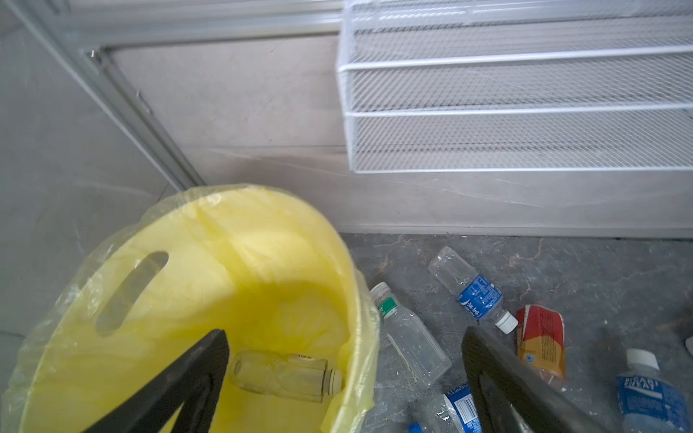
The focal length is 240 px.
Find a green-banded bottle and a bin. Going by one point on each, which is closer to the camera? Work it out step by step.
Green-banded bottle: at (408, 334), depth ≈ 39.8 cm
Bin: at (158, 300), depth ≈ 28.9 cm
Comparison: 28.9 < 39.8
Closer: bin
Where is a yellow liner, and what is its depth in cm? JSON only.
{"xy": [240, 232], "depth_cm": 32.2}
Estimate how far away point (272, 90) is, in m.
0.354
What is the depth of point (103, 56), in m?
0.321
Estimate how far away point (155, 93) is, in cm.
37.1
